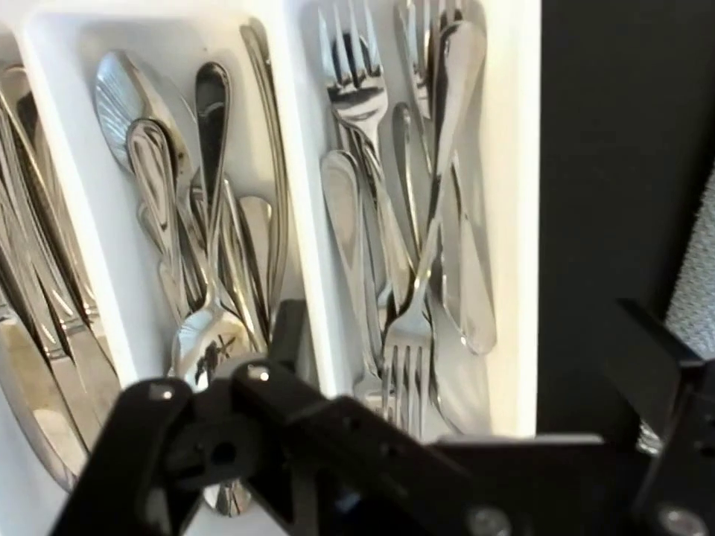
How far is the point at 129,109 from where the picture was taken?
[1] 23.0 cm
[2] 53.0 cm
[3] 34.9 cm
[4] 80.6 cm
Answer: 1
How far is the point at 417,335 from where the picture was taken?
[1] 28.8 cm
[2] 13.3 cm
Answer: 1
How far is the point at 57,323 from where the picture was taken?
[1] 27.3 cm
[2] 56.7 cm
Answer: 1
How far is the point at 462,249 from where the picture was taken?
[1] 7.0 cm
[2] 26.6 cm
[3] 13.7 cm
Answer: 2
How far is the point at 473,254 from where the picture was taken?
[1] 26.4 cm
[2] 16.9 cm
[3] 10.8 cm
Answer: 1
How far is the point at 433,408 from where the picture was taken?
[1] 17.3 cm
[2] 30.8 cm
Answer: 2
